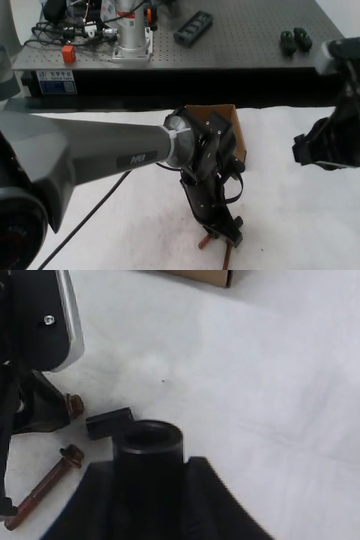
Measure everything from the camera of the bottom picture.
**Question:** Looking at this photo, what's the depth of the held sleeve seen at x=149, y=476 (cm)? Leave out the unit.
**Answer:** 10.4

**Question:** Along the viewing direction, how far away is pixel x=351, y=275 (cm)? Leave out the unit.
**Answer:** 35.8

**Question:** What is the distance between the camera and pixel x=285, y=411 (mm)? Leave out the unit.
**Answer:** 344

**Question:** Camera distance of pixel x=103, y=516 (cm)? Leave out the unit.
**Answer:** 9.1

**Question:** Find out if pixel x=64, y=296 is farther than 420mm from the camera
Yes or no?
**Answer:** no

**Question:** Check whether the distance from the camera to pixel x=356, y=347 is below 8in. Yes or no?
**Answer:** no

